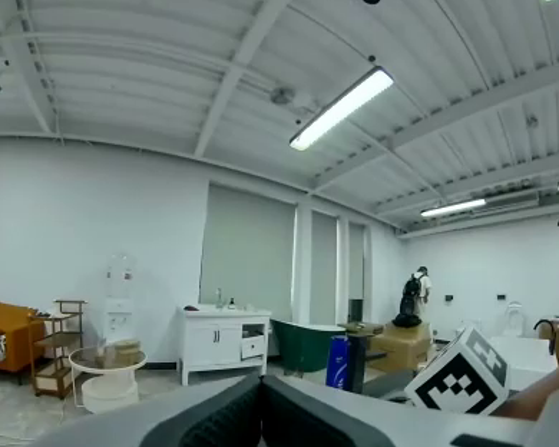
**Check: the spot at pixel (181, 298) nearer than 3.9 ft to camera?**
nope

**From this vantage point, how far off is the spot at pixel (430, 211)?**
~12.7 ft

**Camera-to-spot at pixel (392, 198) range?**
~13.9 ft

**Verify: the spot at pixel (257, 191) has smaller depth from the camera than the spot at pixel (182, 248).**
nope

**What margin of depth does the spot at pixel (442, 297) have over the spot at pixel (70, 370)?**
~9.9 ft

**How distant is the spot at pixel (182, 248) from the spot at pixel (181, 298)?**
~2.1 ft

